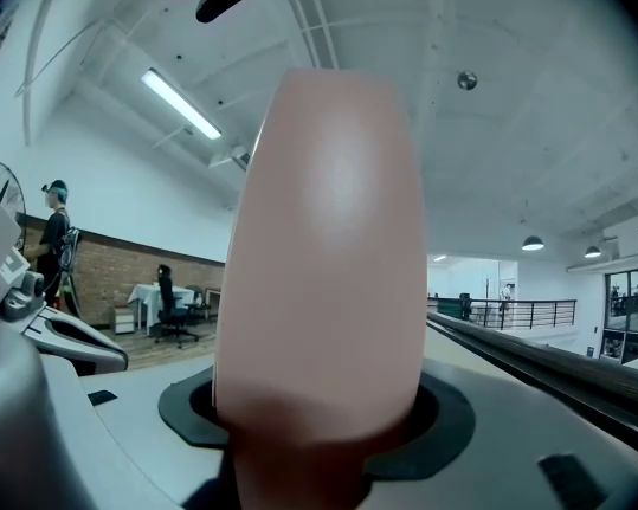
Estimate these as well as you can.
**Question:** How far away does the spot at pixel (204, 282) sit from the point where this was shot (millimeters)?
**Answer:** 3664

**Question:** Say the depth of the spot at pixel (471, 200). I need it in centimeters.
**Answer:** 371.5

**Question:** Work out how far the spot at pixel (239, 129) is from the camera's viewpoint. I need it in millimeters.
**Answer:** 2390

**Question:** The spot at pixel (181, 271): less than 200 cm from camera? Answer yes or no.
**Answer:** No

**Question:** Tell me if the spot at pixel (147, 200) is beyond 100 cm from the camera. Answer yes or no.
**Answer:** Yes

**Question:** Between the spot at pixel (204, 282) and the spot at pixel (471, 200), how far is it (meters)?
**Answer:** 6.861

